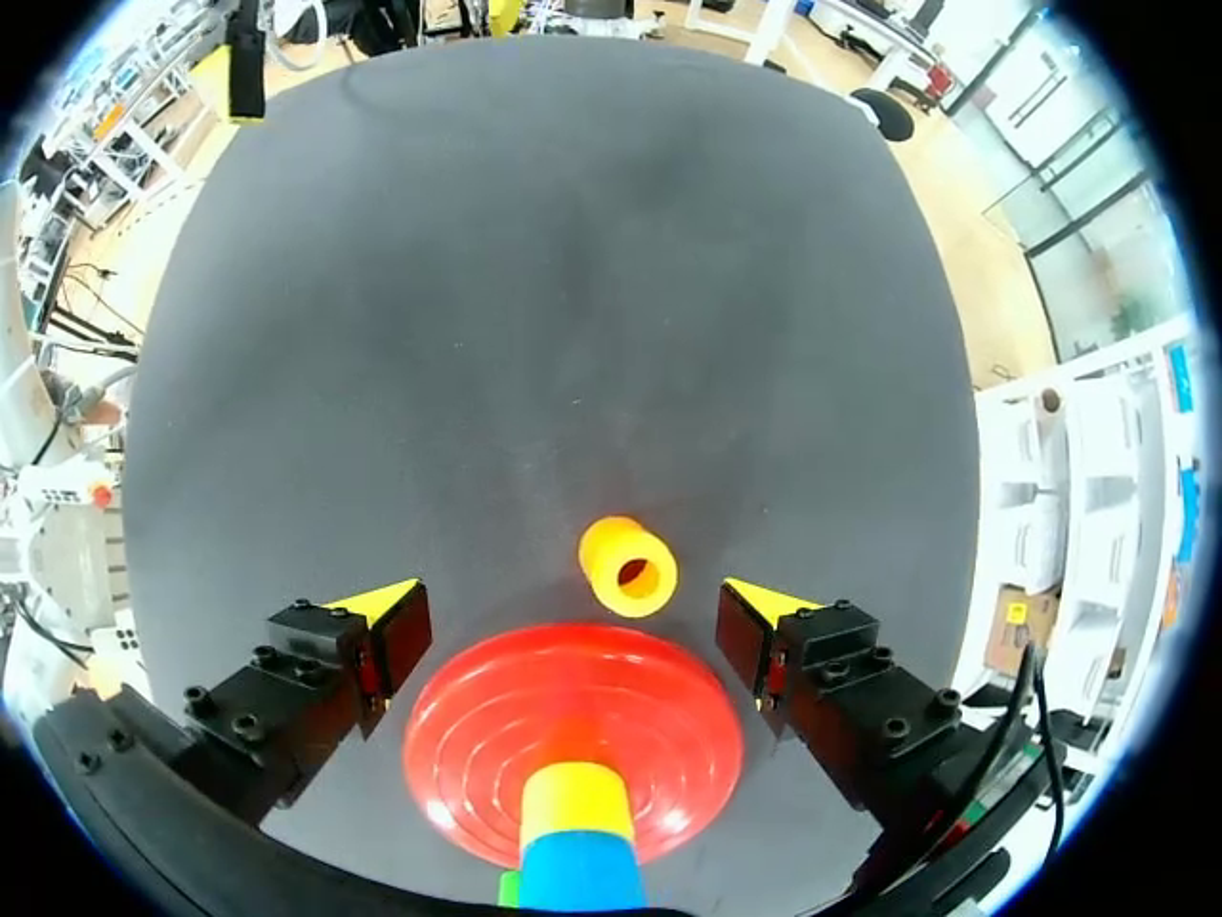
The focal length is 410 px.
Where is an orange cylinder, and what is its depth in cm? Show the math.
Position in the image: (631, 568)
Edges: (597, 596), (656, 537)
Apparent size = √((656 − 597)² + (596 − 537)²) = 83 px
Real size ≈ 2.6 cm
Depth = focal length × real size ÷ apparent size = 410 × 2.6 ÷ 83 = 12.8 cm
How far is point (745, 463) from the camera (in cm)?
17.6
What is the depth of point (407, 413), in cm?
17.4
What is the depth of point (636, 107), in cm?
20.2
